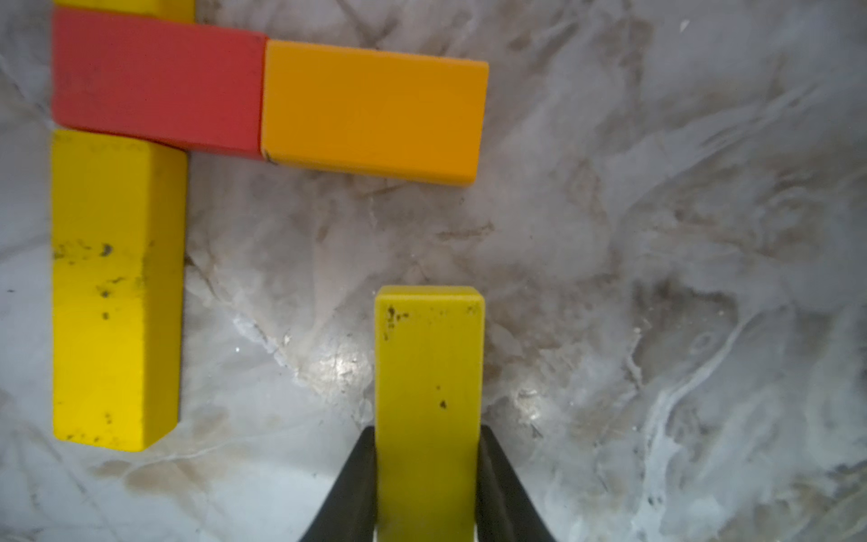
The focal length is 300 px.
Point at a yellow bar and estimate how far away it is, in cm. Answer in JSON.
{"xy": [359, 111], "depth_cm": 8.2}
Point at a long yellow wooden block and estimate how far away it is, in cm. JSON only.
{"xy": [118, 179], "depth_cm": 8.8}
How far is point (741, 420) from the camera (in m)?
0.102
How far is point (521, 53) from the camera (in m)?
0.093
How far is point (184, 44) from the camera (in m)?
0.082
